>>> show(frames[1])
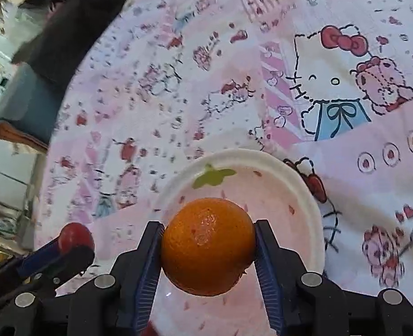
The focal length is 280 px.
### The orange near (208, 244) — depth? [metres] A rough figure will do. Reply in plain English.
Depth: 0.10 metres.

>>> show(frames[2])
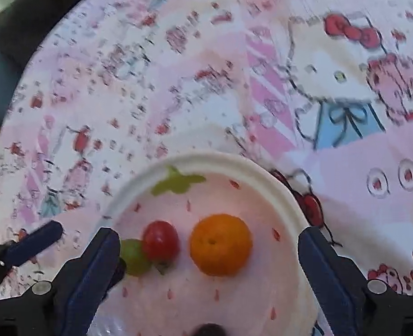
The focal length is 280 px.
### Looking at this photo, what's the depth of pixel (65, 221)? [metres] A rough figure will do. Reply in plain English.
Maybe 0.27 metres.

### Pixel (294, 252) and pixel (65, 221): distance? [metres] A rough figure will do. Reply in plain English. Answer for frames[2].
About 0.24 metres, straight-line.

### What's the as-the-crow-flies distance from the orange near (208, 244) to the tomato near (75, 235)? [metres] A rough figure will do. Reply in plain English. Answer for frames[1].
~0.14 metres

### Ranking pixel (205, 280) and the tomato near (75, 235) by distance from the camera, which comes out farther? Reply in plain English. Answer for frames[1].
My answer is the tomato near (75, 235).

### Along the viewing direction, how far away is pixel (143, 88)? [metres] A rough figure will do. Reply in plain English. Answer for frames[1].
I'd say 0.44 metres.

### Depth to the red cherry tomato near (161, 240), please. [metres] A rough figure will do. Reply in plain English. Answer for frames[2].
Roughly 0.20 metres.

